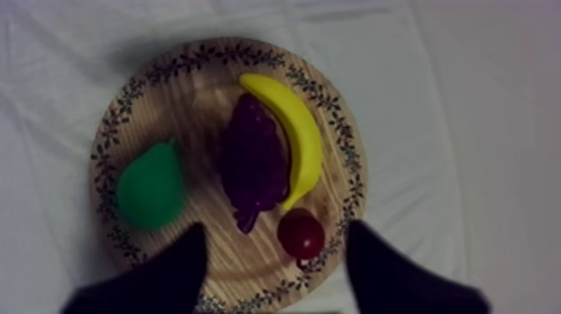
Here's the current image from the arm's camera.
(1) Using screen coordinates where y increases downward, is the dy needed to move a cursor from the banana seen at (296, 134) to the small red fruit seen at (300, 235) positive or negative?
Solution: Positive
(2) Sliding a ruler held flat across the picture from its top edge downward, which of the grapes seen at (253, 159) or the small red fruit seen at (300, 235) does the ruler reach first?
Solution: The grapes
